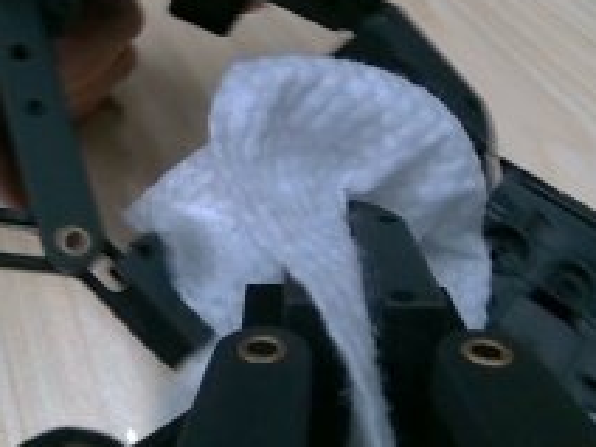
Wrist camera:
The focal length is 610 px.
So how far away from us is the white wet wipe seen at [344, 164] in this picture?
Approximately 0.097 m.
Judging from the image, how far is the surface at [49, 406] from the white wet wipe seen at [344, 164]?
Approximately 0.107 m.
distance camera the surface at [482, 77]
Approximately 0.201 m.
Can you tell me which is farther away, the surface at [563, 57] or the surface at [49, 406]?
The surface at [563, 57].
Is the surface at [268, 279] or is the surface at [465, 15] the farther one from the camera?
The surface at [465, 15].
